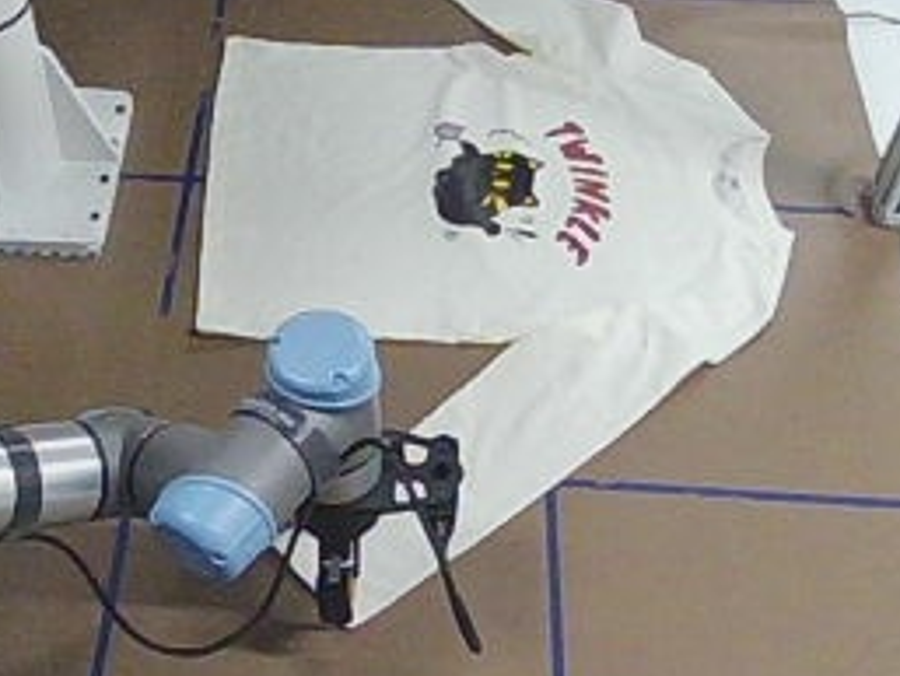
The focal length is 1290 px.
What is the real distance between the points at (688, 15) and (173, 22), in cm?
65.8
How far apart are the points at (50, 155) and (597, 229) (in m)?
0.61
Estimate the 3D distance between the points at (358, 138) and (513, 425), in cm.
45.8
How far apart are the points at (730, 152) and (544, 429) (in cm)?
48.2
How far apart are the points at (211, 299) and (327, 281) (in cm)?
12.5
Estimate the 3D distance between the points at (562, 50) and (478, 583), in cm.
78.1
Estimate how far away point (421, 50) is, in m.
1.62
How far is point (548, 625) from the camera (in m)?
1.15
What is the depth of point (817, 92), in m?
1.57
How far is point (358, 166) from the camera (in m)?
1.49
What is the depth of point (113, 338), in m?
1.34
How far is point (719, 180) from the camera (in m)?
1.47
